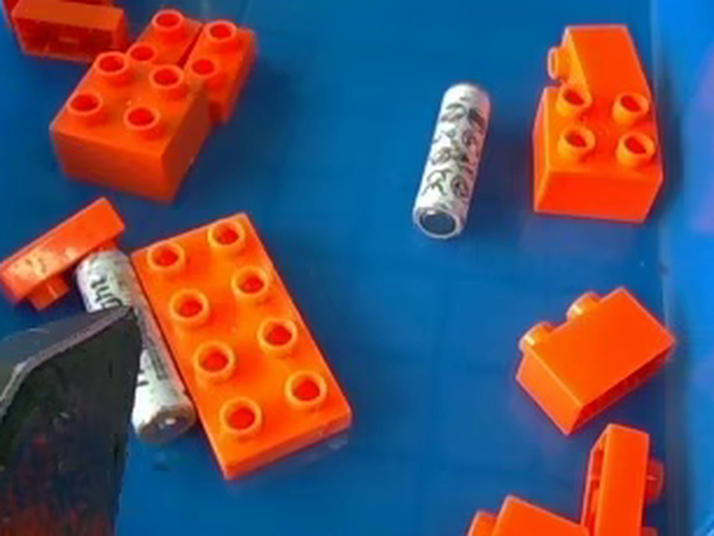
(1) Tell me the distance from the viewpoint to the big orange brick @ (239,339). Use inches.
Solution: Approx. 8.1 in
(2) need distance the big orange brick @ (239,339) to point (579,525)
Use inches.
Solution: Approx. 3.3 in
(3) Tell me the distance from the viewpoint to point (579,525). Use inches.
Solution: Approx. 7.5 in
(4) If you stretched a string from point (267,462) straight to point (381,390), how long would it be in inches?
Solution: Approx. 1.2 in
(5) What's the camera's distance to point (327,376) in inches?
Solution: Approx. 7.9 in
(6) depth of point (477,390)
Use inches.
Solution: Approx. 8.3 in
